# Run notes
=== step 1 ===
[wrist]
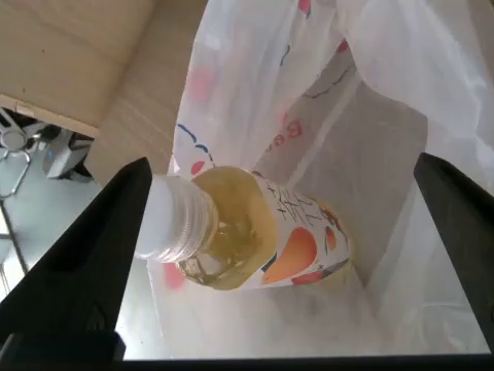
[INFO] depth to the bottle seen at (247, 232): 6.4 in
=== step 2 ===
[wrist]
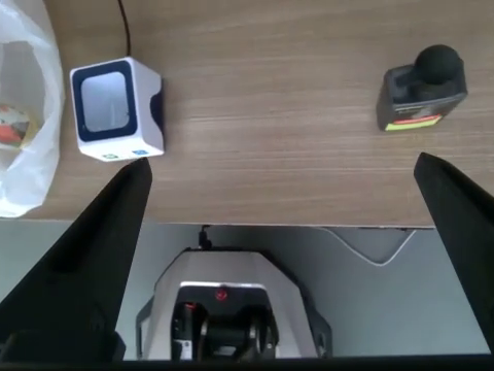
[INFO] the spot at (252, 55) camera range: 14.8 in
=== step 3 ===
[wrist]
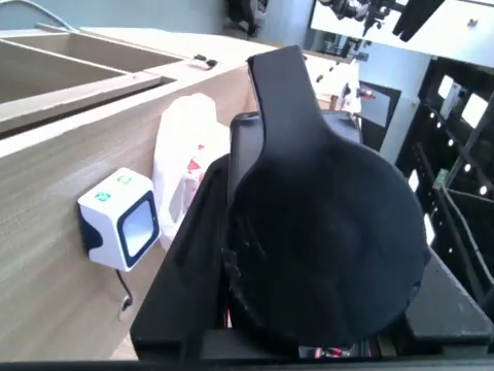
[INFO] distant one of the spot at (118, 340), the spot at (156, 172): the spot at (118, 340)
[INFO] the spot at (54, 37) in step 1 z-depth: 18.1 in
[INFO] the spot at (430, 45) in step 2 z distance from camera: 12.8 in
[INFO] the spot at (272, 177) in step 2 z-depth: 13.9 in
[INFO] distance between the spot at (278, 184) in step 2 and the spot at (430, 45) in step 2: 8.0 in
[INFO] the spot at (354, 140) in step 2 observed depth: 13.2 in
